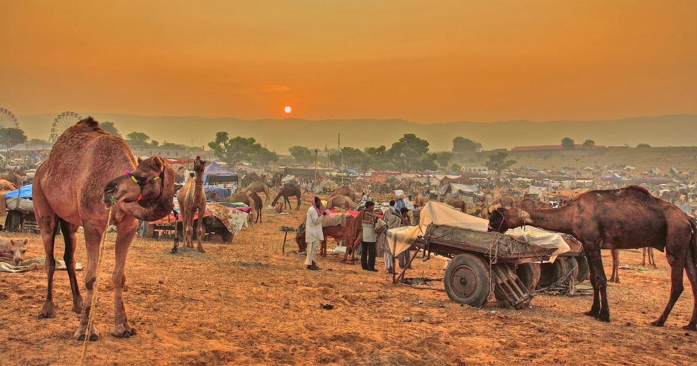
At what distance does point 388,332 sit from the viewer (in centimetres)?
827

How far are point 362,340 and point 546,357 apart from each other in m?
2.68

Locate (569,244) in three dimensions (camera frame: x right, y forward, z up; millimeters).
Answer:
(5382, 12570, -1506)

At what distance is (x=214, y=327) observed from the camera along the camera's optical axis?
780cm

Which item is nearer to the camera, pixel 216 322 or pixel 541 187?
pixel 216 322

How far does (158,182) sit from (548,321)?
7.36 meters

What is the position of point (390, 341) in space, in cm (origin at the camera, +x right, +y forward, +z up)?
(63, 782, -240)

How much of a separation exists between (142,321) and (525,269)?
7.66 metres

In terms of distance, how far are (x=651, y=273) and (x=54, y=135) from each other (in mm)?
73306

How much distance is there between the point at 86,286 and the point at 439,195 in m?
47.6

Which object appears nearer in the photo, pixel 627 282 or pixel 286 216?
pixel 627 282

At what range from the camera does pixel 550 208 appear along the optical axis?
36.7 ft

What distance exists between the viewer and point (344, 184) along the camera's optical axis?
64.8 m

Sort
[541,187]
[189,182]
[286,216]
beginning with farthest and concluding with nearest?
[541,187]
[286,216]
[189,182]

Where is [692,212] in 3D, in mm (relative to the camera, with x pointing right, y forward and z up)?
(22793, 34188, -1981)

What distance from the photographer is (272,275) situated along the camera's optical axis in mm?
12617

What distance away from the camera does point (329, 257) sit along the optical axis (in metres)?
16.9

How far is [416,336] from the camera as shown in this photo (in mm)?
8164

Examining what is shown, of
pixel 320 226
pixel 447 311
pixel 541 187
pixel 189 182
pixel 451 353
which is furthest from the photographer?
pixel 541 187

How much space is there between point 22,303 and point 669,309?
11.3m

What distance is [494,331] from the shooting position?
866 centimetres

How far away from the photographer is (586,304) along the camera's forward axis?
11.7 m
